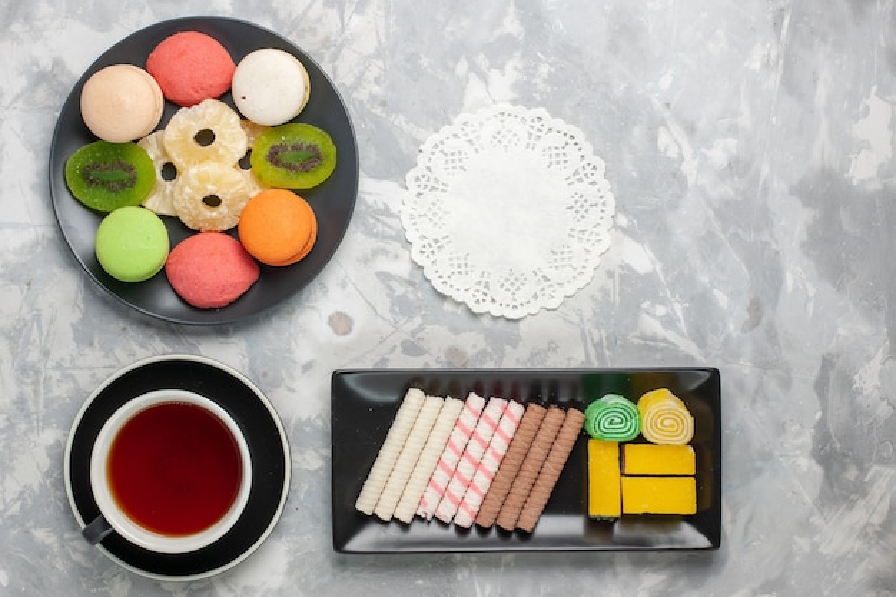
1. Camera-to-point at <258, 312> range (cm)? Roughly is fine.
about 111 cm
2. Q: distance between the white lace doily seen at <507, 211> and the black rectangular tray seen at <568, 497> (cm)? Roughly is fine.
about 20 cm
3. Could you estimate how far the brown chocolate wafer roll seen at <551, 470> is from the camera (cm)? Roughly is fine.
about 112 cm
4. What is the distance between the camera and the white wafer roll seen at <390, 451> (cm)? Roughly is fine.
about 112 cm
